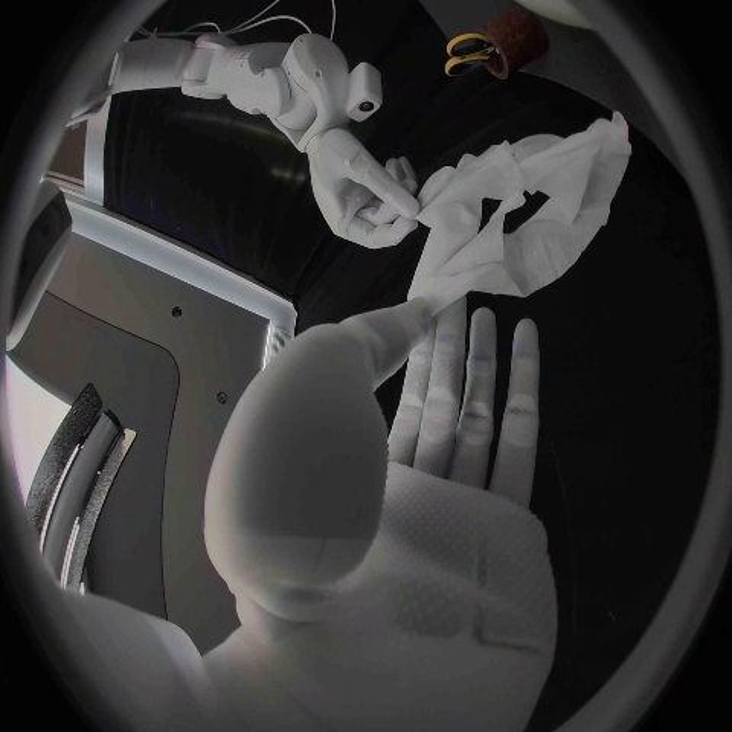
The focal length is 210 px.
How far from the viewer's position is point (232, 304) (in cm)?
101.7

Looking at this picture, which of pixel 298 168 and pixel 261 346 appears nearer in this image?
pixel 298 168

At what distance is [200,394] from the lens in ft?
2.744

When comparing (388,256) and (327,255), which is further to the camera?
(327,255)

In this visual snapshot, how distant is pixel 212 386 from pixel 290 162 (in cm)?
96.2

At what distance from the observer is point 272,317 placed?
1.179 metres

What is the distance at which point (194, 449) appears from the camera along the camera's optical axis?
761 millimetres

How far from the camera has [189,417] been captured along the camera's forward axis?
0.777 metres

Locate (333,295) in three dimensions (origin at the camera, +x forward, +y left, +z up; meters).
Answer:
(0.967, 0.175, 0.277)

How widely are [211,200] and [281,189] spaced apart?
0.395m

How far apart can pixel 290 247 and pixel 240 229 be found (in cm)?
30.2

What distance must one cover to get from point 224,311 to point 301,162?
75.2 centimetres

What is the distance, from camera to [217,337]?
93.9cm

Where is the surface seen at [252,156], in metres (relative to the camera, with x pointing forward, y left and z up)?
(0.675, 0.541, 0.779)

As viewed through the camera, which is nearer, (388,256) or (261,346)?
(388,256)

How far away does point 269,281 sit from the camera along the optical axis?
1173 millimetres

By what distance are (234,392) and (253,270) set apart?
23.59 inches

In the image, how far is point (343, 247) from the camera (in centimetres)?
96.6

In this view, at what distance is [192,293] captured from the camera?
868 mm

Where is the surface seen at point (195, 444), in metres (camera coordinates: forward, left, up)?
(0.772, 0.847, -0.306)

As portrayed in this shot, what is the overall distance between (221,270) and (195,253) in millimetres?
195
